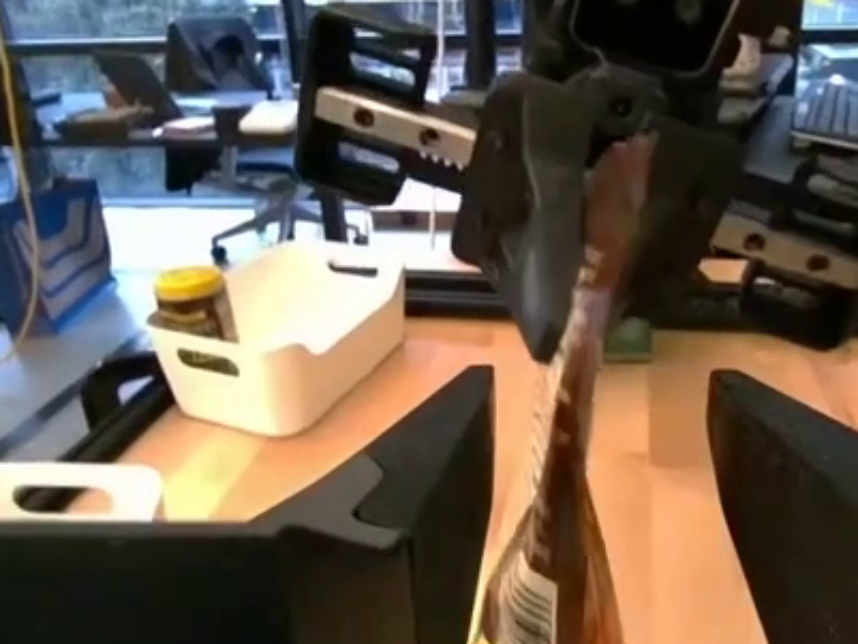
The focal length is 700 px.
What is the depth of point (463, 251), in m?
0.203
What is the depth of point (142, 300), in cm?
273.5
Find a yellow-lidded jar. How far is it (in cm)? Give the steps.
Pixel: (195, 313)
Endpoints: (193, 332), (201, 266)
Size in pixels = sqrt((201 - 193)^2 + (332 - 266)^2) = 66 px
True size: about 5.0 cm
Depth = focal length * true size / size in pixels = 700 * 5.0 / 66 = 53.0 cm
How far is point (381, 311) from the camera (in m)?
0.590
